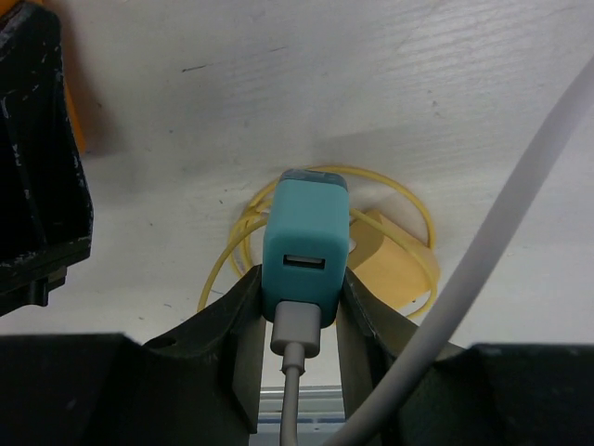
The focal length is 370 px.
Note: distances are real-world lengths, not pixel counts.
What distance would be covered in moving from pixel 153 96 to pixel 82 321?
209 millimetres

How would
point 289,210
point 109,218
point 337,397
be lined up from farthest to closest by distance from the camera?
1. point 337,397
2. point 109,218
3. point 289,210

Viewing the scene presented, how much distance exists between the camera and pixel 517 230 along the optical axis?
0.18m

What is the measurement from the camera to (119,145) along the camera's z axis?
16.8cm

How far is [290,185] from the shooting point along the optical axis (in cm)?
13.1

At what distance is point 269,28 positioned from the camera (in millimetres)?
130

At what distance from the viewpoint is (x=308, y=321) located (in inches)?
4.79

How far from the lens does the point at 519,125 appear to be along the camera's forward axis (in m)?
0.15

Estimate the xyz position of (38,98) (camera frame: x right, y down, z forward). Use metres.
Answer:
(-0.087, -0.042, 0.118)

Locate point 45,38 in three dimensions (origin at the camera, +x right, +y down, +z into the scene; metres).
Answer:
(-0.085, -0.062, 0.118)

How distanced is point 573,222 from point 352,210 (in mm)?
109

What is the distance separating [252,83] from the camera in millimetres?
144

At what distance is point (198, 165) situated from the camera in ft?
0.56

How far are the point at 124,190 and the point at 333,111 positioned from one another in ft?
0.37

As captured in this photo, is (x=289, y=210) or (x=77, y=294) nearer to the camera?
(x=289, y=210)

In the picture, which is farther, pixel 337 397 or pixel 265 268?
pixel 337 397

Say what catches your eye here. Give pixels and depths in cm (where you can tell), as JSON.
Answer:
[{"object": "teal plug adapter", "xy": [306, 243], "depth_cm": 11.6}, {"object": "white cord", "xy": [501, 242]}]

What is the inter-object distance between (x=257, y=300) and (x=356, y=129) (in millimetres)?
88
